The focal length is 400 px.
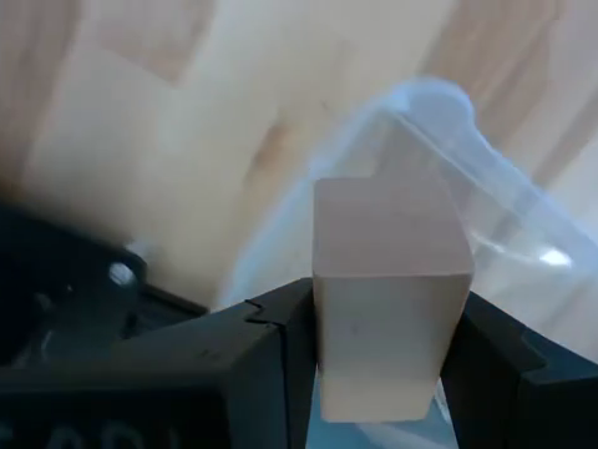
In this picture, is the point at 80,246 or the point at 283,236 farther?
the point at 283,236

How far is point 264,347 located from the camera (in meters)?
0.06

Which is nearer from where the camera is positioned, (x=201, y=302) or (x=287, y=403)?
(x=287, y=403)

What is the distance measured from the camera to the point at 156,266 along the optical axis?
0.713 ft

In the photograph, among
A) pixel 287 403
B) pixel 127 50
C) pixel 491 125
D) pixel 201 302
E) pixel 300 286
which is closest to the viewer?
pixel 287 403

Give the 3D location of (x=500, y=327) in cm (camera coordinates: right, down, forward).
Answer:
(3.8, 1.9, 7.2)

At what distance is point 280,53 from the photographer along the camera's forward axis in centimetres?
18.2

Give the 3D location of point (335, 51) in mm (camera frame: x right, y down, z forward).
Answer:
(17, -79, 183)

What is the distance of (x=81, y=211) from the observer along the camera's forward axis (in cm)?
20.4

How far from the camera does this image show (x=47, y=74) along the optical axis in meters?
0.18

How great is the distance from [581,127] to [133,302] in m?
0.25

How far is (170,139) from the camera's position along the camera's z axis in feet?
0.64

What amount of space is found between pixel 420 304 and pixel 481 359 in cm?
1.4

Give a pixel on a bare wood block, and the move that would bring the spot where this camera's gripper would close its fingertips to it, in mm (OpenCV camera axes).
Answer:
[385, 293], offset (-4, -7, -35)

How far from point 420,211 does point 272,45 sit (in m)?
0.13

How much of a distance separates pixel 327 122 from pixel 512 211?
0.12 m

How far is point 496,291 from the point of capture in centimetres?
23.8

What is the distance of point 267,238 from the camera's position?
8.48 inches
